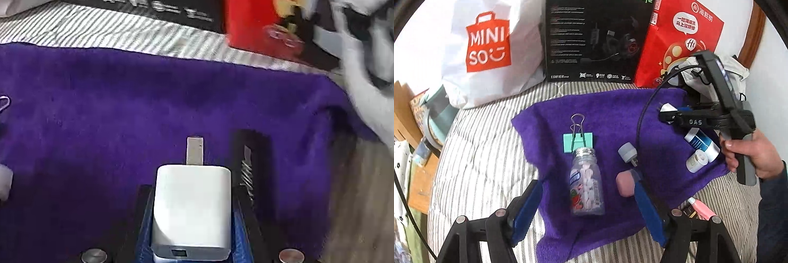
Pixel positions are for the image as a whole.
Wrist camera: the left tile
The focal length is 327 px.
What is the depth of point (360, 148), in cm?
20.3
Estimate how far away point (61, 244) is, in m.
0.183
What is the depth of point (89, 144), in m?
0.227
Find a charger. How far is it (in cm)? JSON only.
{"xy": [193, 209], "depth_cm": 10.1}
